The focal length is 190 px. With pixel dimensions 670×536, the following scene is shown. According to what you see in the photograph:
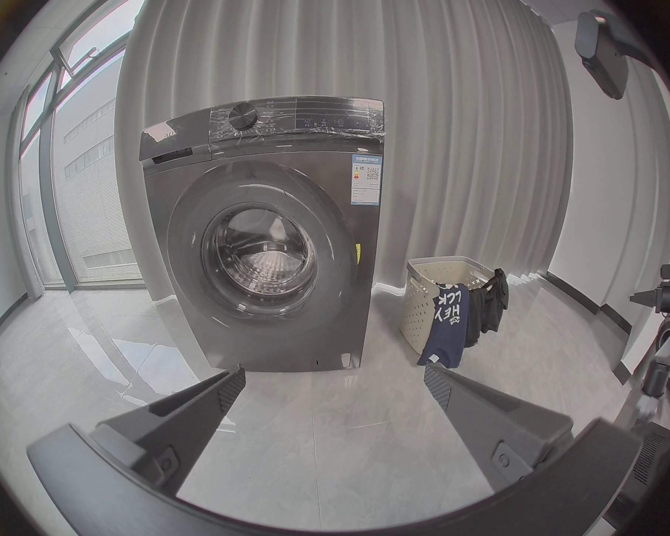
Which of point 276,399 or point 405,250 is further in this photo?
point 405,250

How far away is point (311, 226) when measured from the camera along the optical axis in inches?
16.60

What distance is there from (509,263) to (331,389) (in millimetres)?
1690

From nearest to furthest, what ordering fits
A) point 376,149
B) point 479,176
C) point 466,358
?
point 376,149 < point 466,358 < point 479,176

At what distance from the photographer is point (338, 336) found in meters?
0.596

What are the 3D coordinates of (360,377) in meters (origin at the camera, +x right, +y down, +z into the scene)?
(0.098, 0.414, 0.667)

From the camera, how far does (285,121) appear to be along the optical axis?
32.8 centimetres

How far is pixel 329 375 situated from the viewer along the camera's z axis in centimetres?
67.2

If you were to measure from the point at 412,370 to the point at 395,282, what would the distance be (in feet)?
2.070

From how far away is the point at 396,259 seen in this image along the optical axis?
45.80 inches

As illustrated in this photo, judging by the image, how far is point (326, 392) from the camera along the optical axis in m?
0.608

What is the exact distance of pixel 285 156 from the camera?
0.362 meters

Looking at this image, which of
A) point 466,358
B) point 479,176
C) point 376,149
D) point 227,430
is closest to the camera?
point 376,149

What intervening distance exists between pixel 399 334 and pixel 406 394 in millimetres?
318

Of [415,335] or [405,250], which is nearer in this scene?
[415,335]

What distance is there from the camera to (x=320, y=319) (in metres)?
0.508

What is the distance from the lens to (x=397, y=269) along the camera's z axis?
1.183 metres

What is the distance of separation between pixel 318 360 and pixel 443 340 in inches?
17.68

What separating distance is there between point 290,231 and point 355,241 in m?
0.156

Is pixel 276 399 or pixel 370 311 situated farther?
pixel 370 311

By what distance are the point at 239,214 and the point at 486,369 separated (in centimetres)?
107.4

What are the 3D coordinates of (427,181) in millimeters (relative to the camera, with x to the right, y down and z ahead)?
(533, -504, 1003)

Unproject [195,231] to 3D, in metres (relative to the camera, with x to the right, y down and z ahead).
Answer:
(-0.329, -0.088, 0.390)
